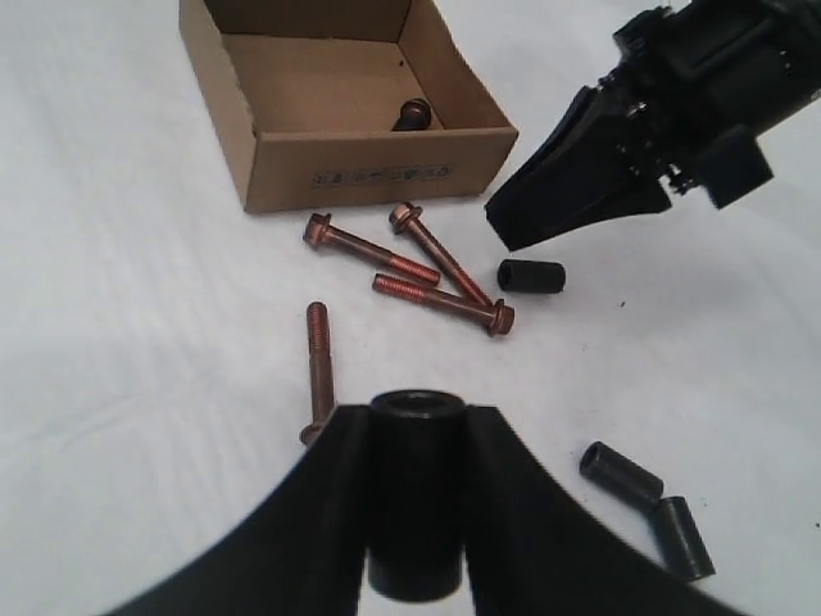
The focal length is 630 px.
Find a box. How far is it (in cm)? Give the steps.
Pixel: (373, 168)
Endpoints: (208, 108), (485, 86)
Size in the image = sqrt((485 - 208)^2 + (108 - 86)^2) = 278 px
Physical size: about 16.0 cm
Depth = focal length * physical size / size in the image = 630 * 16.0 / 278 = 36.3 cm
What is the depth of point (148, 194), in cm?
30.8
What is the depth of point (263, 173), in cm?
30.3
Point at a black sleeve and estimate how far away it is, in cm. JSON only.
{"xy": [417, 512], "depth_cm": 10.5}
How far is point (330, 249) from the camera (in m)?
0.325
